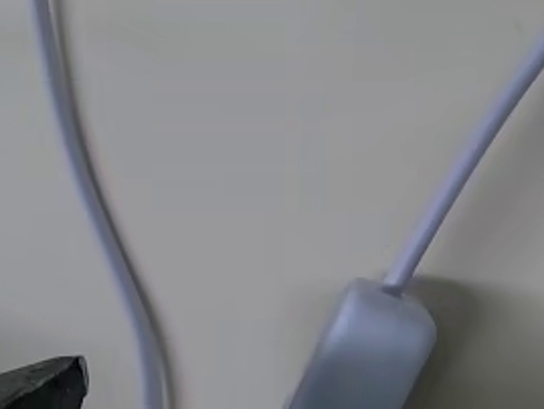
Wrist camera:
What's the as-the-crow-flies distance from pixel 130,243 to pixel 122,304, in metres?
0.012 metres

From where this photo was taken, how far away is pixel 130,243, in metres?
0.164 metres

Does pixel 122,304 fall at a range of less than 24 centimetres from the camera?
yes

